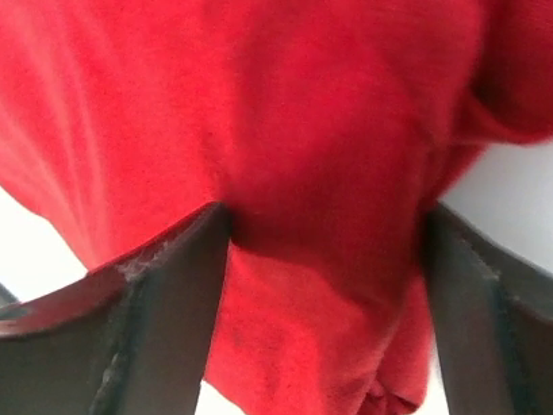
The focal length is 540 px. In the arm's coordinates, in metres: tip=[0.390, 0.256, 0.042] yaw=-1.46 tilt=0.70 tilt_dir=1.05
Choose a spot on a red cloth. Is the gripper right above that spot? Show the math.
Red cloth: at (284, 16)
Spot straight below the gripper: (324, 210)
Error right in the image ≈ 0.006 m, ignoring height (the point only appears left of the landing spot because of the viewpoint)
Error up in the image ≈ 0.060 m
Image right, in the arm's axes = (cos(yaw), sin(yaw)) = (cos(-1.46), sin(-1.46)) = (0.111, -0.994)
Image up, in the arm's axes = (-sin(yaw), cos(yaw)) = (0.994, 0.111)
Move = error right × image right + error up × image up = 0.006 × (0.111, -0.994) + 0.060 × (0.994, 0.111) = (0.060, 0.001) m
Goal = tip + move = (0.390, 0.256) + (0.060, 0.001) = (0.450, 0.257) m
Length of the move = √(0.060² + 0.001²) = 0.060 m
Lined up (within 0.02 m)? 0.060 ≥ 0.02, so no
